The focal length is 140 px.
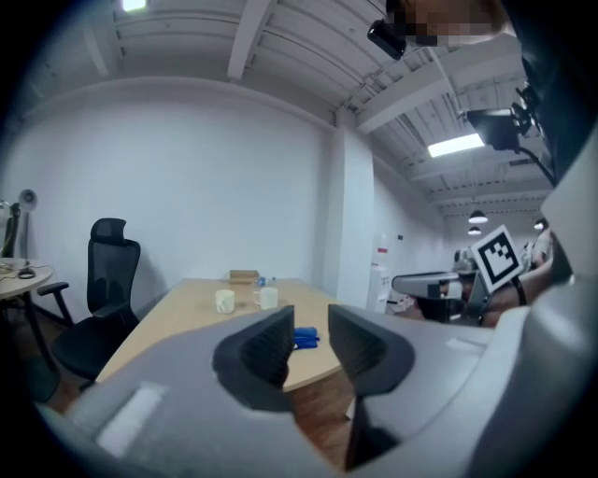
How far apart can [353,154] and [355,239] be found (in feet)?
3.018

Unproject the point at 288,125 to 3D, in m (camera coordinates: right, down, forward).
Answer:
(-0.131, -1.158, 1.217)

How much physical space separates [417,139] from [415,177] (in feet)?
2.995

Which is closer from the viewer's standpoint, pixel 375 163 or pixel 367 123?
pixel 367 123

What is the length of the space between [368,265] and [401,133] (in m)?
2.017

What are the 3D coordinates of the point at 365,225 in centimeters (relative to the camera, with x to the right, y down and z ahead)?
(67.7, -12.8, 138.7)

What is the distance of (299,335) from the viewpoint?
39.7cm

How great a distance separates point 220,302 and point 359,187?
1501mm

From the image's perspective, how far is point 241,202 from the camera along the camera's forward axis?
1.065m

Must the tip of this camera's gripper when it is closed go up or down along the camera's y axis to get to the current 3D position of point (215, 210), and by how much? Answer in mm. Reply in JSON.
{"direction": "up", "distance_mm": 264}

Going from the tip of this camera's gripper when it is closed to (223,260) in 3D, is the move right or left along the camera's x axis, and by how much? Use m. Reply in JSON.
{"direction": "left", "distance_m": 0.613}

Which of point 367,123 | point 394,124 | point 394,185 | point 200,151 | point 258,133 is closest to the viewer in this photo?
point 200,151

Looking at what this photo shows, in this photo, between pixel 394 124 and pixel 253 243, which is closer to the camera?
pixel 253 243

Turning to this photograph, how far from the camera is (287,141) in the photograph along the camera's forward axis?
48.12 inches

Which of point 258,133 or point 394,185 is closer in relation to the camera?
point 258,133

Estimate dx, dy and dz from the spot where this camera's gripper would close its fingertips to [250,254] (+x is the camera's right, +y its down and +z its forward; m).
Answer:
(-0.418, 0.084, 0.999)

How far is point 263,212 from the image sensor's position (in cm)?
115.1

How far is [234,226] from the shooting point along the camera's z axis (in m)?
1.049

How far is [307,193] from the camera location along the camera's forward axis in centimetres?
133.7

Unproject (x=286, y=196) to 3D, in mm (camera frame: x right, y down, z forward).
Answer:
(-132, -374, 1237)

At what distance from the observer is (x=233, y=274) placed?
0.978 metres

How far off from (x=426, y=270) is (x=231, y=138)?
4.822 metres

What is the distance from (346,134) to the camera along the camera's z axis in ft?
4.246

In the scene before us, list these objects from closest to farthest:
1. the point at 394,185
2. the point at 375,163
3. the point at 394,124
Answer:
the point at 394,124, the point at 375,163, the point at 394,185

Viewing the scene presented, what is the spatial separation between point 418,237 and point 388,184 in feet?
5.239

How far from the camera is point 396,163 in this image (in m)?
2.098

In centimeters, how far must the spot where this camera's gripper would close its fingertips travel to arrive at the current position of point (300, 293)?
85.8
